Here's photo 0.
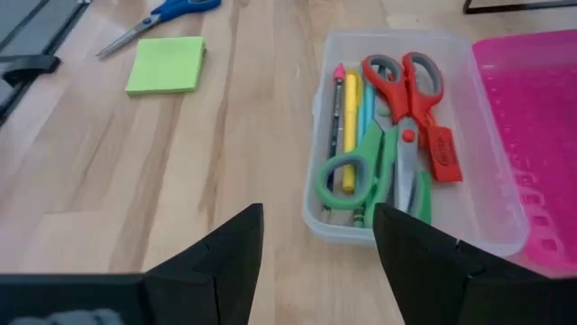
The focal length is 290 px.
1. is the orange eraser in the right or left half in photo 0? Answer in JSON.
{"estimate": "right"}
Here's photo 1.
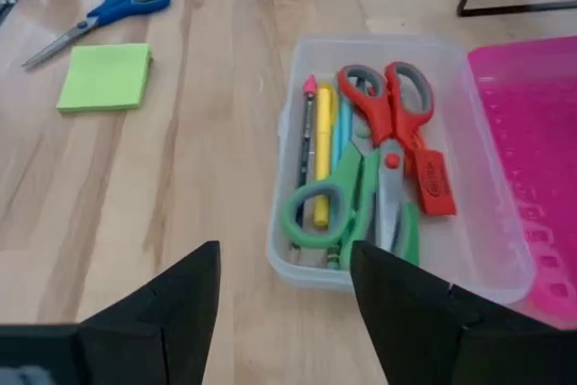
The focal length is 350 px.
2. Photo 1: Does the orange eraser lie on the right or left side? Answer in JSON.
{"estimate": "right"}
